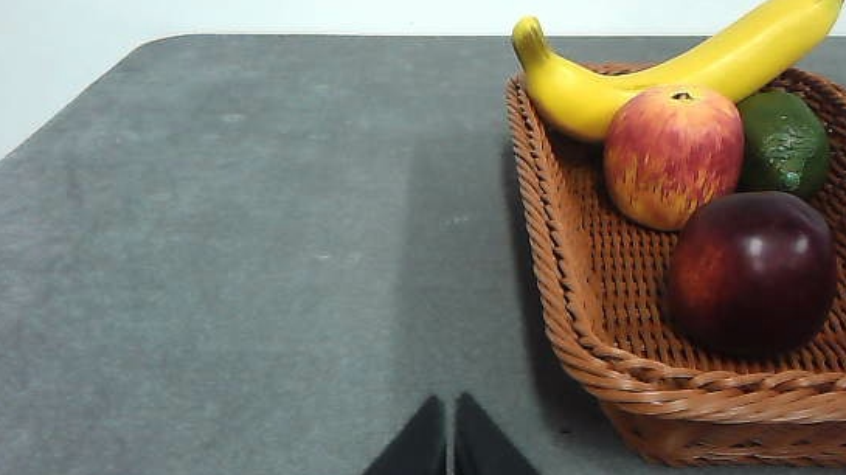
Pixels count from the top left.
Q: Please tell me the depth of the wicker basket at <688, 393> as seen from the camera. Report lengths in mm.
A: 206 millimetres
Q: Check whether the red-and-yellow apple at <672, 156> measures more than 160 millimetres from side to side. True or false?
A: False
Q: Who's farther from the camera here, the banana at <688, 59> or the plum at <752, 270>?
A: The banana
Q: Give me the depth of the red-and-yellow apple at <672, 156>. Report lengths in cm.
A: 34.0 centimetres
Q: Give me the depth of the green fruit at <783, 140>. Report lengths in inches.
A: 14.3 inches
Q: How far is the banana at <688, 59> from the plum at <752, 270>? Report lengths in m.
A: 0.186 metres
